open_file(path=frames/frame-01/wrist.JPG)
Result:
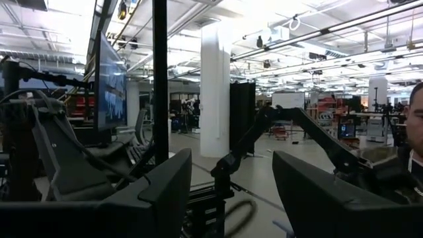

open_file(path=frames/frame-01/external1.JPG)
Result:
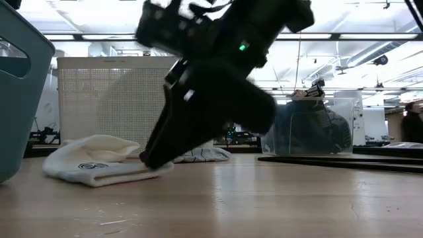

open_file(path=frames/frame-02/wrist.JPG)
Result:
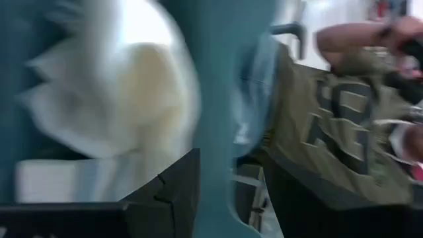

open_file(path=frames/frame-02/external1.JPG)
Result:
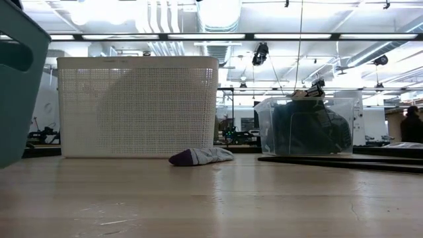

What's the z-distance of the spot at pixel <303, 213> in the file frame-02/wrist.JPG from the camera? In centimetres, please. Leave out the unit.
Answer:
6.9
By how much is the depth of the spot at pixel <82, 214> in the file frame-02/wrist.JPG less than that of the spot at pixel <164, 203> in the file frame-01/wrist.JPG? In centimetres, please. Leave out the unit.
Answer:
3.2
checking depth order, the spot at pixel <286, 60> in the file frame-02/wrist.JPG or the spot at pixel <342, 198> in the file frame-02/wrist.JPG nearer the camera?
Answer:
spot at pixel <342, 198> in the file frame-02/wrist.JPG
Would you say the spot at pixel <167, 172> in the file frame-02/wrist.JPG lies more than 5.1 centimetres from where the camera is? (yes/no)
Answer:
Yes.
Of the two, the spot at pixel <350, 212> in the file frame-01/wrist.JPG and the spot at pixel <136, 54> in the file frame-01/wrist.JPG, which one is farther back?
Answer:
spot at pixel <136, 54> in the file frame-01/wrist.JPG
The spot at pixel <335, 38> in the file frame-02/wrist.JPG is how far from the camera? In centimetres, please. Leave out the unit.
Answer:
56.7
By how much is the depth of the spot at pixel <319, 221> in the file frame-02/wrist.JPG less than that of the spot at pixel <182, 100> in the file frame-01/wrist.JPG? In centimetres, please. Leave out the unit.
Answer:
487.8
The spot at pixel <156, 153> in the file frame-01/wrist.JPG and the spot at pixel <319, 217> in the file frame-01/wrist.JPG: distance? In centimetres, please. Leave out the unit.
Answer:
62.6
